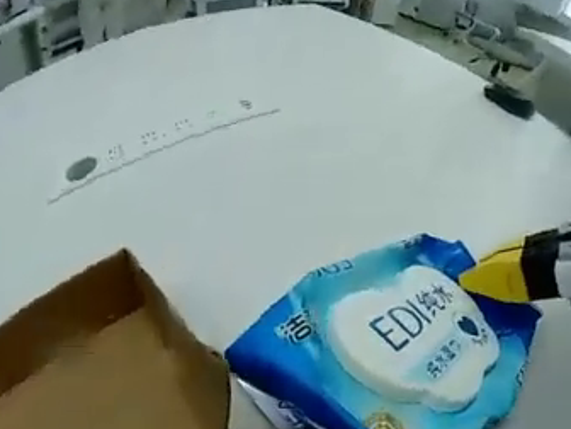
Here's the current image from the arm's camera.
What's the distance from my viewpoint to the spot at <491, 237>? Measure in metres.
0.290 m

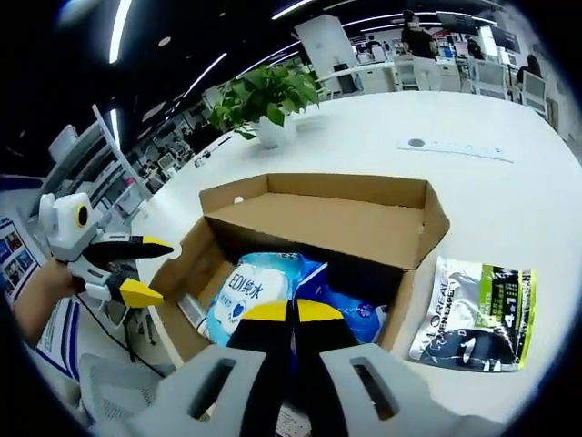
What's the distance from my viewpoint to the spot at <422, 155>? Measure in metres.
0.307 m

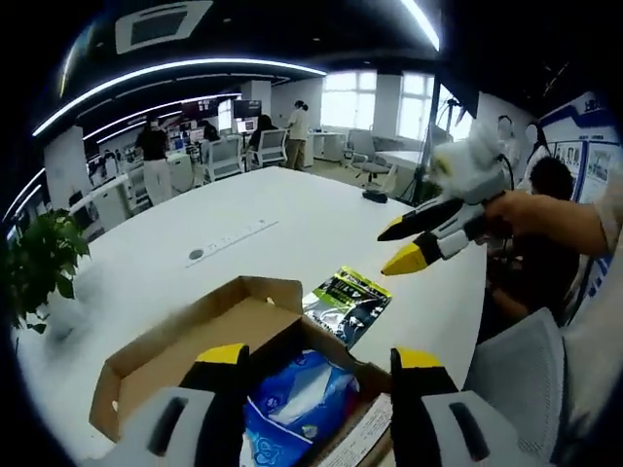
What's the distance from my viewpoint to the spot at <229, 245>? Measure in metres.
0.478 m

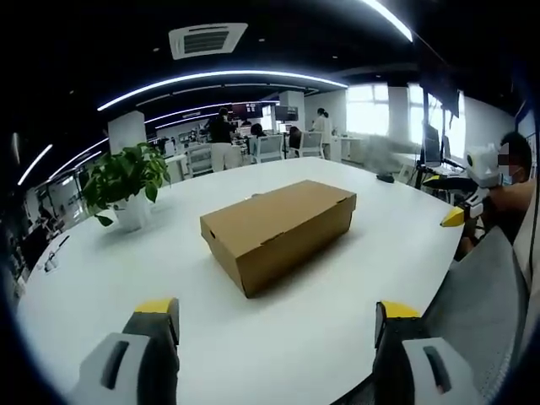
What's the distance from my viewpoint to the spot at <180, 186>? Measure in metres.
0.872 m

